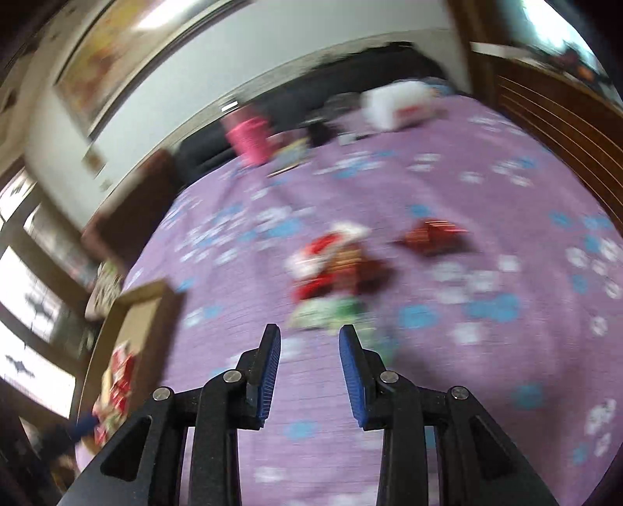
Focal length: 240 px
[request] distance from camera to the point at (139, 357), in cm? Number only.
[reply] 22.4
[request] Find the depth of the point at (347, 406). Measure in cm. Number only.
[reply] 15.1
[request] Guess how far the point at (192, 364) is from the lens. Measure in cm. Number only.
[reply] 23.1
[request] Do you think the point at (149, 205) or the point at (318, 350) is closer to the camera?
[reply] point at (318, 350)
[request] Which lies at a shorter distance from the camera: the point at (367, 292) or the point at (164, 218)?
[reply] point at (367, 292)
